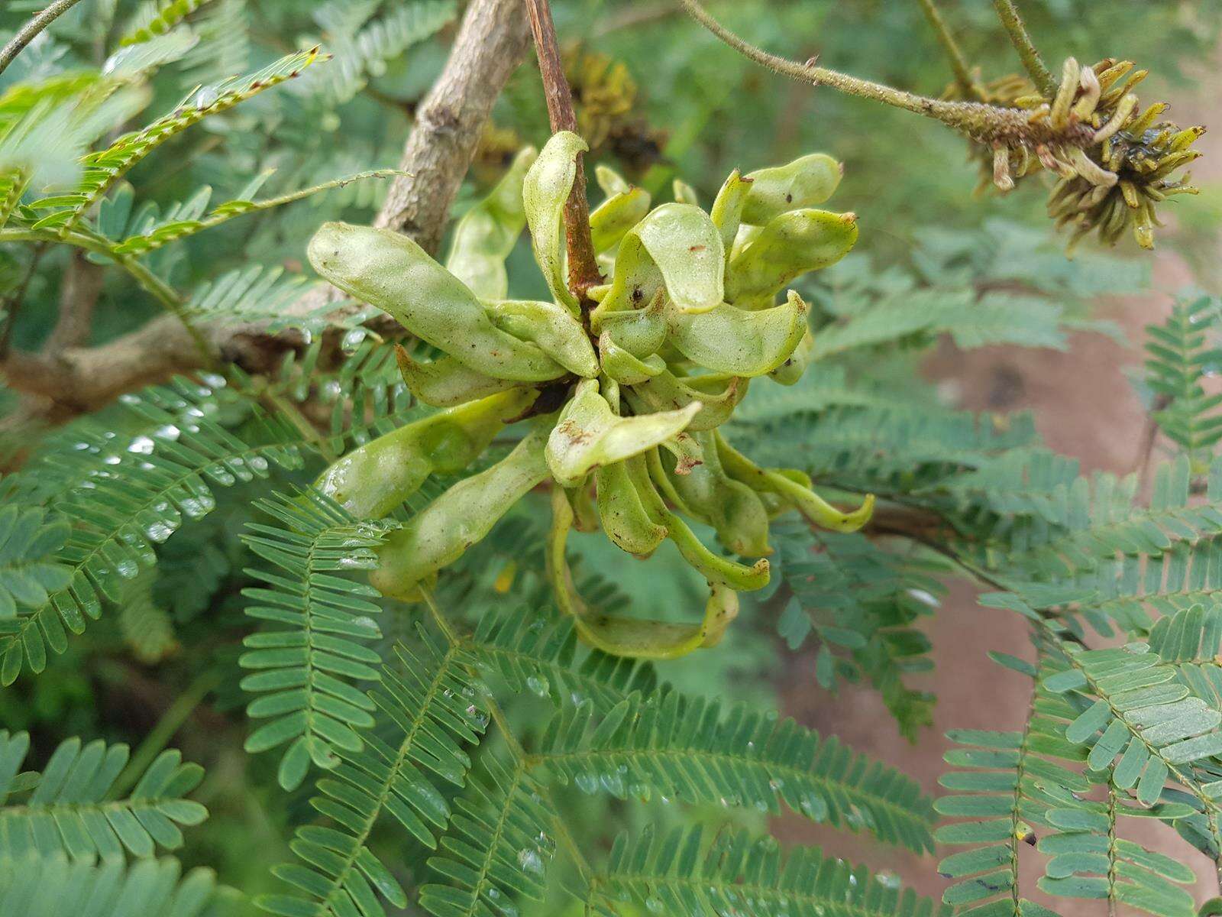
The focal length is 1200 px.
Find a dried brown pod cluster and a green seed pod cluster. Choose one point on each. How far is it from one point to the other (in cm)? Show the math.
Dried brown pod cluster: at (1094, 150), depth ~ 18.7 cm
Green seed pod cluster: at (598, 377), depth ~ 18.0 cm
Difference in the image plane ~ 8.5 cm
Depth difference = 18.7 - 18.0 = 0.7 cm
Distance = sqrt(difference in the image plane**2 + depth difference**2) = sqrt(8.5**2 + 0.7**2) = 8.5 cm
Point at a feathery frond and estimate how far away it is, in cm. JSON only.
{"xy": [732, 764], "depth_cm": 19.8}
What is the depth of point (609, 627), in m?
0.20
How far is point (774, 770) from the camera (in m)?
0.20
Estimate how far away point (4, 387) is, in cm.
23.1
